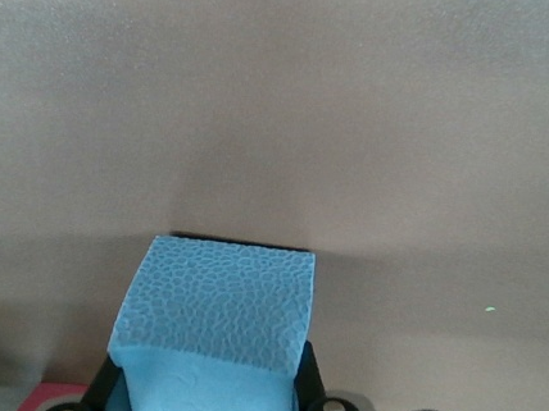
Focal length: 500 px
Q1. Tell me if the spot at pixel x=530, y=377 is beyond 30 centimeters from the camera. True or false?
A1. false

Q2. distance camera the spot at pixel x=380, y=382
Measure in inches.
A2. 8 inches

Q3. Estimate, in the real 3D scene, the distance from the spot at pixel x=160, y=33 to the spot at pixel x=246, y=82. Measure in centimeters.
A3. 3 centimeters

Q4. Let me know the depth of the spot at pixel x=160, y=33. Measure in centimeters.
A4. 16 centimeters

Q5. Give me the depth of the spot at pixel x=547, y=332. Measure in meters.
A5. 0.19 meters

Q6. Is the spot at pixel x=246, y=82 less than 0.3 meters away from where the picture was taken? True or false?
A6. true

